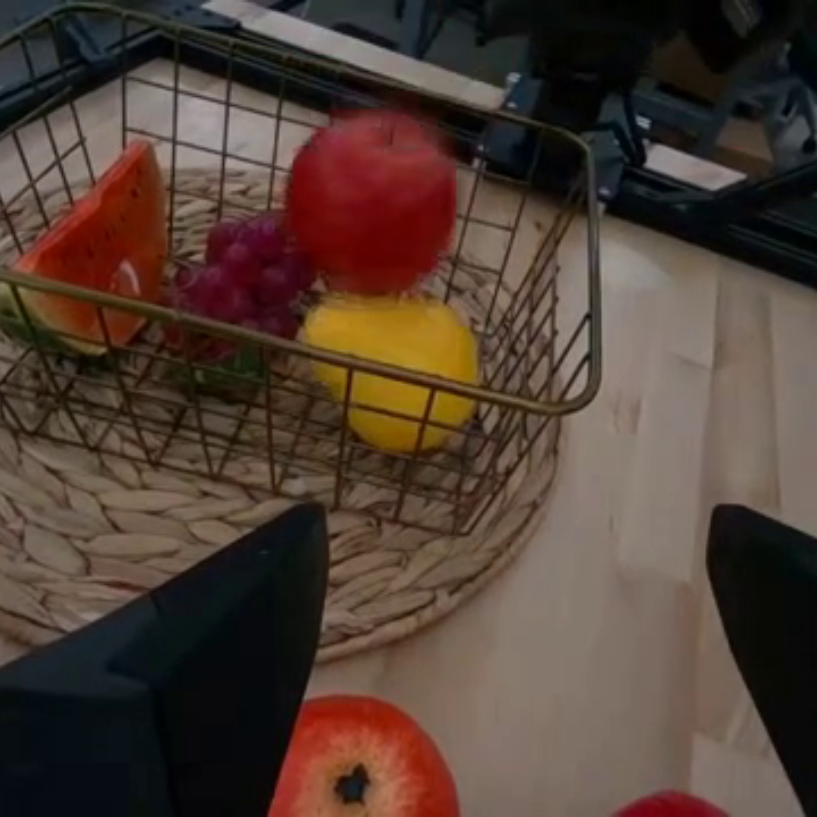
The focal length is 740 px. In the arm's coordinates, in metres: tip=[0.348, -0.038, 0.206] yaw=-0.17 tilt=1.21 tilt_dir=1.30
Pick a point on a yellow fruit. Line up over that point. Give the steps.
Yellow fruit: pixel (416, 341)
Where the gripper would land: below the picture
Gap right in the picture ~ -0.002 m
Gap up in the picture ~ 0.210 m
Picture right, in the arm's axes = (cos(yaw), sin(yaw)) = (cos(-0.17), sin(-0.17)) = (0.986, -0.169)
Picture up, in the arm's axes = (-sin(yaw), cos(yaw)) = (0.169, 0.986)
Move = gap right * picture right + gap up * picture up = -0.002 * (0.986, -0.169) + 0.210 * (0.169, 0.986) = (0.034, 0.207) m
Target = tip + move = (0.348, -0.038) + (0.034, 0.207) = (0.382, 0.169) m
Distance to move = sqrt(0.034**2 + 0.207**2) = 0.210 m
Already lined up (within 0.02 m)? 0.210 >= 0.02, so no
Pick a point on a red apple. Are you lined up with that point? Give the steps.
Red apple: pixel (371, 198)
Where the gripper would land: below the picture
Gap right in the picture ~ -0.036 m
Gap up in the picture ~ 0.219 m
Picture right, in the arm's axes = (cos(yaw), sin(yaw)) = (cos(-0.17), sin(-0.17)) = (0.986, -0.169)
Picture up, in the arm's axes = (-sin(yaw), cos(yaw)) = (0.169, 0.986)
Move = gap right * picture right + gap up * picture up = -0.036 * (0.986, -0.169) + 0.219 * (0.169, 0.986) = (0.002, 0.222) m
Target = tip + move = (0.348, -0.038) + (0.002, 0.222) = (0.350, 0.184) m
Distance to move = sqrt(0.002**2 + 0.222**2) = 0.222 m
Lined up (within 0.02 m)? 0.222 >= 0.02, so no
